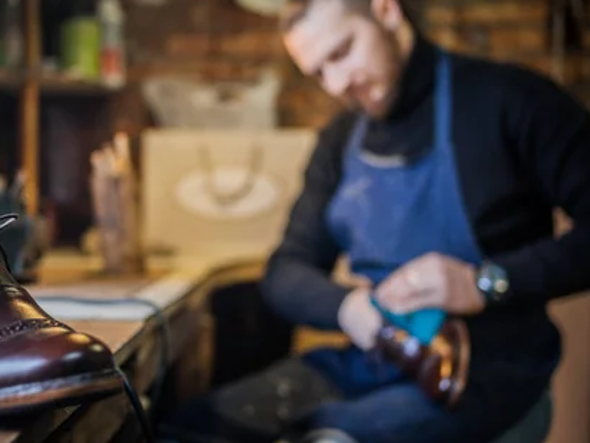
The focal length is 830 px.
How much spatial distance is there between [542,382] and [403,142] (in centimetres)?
51

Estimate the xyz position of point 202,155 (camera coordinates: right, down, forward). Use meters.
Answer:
(-0.27, -0.19, 2.41)

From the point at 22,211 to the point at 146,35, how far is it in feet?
4.40

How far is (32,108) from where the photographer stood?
7.12 feet

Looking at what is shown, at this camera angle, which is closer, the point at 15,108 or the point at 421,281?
the point at 421,281

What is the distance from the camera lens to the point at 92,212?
275cm

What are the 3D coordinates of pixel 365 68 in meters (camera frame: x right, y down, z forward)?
(0.14, -0.29, 1.59)

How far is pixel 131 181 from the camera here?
182 centimetres

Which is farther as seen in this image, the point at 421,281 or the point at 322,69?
the point at 322,69

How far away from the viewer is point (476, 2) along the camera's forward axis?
8.66ft

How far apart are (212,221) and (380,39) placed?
96cm

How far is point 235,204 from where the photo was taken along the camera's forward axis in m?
2.40

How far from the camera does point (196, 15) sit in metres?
2.76

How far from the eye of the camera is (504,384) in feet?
4.48

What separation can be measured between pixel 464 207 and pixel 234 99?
1263 mm

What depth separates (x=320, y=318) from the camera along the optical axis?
1.55m

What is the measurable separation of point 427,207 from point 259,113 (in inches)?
44.7

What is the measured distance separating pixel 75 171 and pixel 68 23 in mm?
495

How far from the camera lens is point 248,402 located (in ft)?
5.21

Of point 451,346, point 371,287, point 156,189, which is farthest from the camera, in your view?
point 156,189

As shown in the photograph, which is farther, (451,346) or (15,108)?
(15,108)

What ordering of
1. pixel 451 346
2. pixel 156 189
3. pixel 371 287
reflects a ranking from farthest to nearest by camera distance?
pixel 156 189 → pixel 371 287 → pixel 451 346

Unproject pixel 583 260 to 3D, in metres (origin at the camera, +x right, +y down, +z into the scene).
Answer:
(0.48, 0.06, 1.39)
